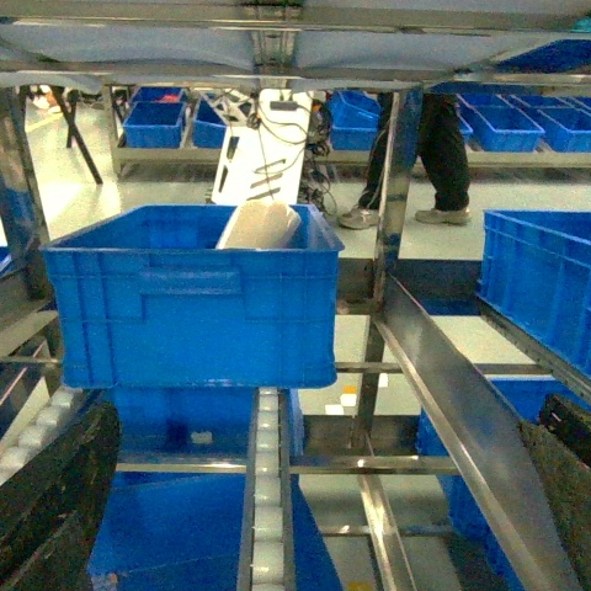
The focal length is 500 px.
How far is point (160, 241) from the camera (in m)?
0.921
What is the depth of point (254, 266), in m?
0.520
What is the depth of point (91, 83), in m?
0.746
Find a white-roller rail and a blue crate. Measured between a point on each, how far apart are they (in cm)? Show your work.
White-roller rail: at (267, 491), depth ~ 43.3 cm
Blue crate: at (191, 296), depth ~ 53.0 cm
Difference in the image plane ~ 19.2 cm
Depth difference = 53.0 - 43.3 = 9.7 cm
Distance = sqrt(difference in the image plane**2 + depth difference**2) = sqrt(19.2**2 + 9.7**2) = 21.5 cm
